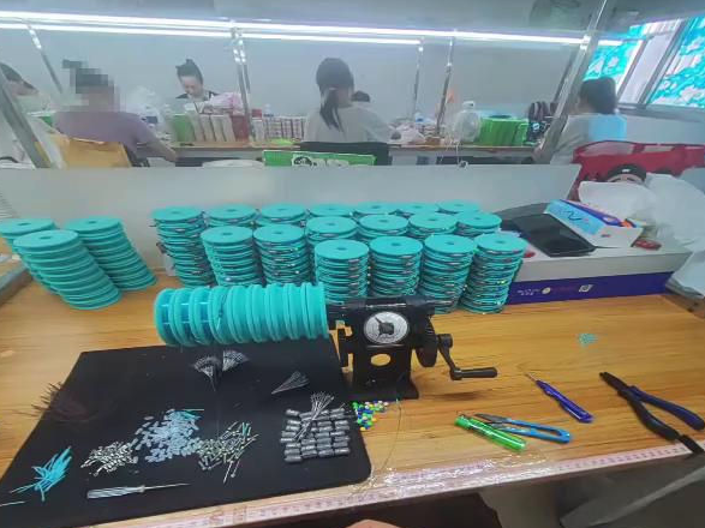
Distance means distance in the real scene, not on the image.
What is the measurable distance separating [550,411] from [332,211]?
1.714 ft

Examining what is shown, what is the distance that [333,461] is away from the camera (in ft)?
1.146

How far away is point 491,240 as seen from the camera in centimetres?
61.2

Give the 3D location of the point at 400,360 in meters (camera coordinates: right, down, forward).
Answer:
(0.060, 0.157, 0.445)

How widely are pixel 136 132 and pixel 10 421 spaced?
1.911 m

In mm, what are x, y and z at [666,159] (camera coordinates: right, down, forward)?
(895, -388, 1146)

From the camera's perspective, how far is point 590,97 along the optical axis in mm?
2458

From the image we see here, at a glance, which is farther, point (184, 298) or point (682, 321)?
point (682, 321)

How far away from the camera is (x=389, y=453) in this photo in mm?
360

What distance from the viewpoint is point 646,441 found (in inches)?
15.02

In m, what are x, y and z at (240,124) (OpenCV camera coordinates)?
(-0.668, -1.080, 2.526)

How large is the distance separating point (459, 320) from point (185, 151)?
87.75 inches

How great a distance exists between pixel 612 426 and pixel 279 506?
0.395m

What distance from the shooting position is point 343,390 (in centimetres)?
45.2

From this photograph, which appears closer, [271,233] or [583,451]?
[583,451]

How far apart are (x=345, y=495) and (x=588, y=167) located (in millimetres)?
1299

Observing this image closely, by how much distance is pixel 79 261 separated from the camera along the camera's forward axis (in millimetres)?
627

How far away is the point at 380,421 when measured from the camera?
15.94 inches

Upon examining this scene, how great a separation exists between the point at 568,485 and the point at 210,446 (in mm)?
1152

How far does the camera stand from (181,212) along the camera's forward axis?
671 mm
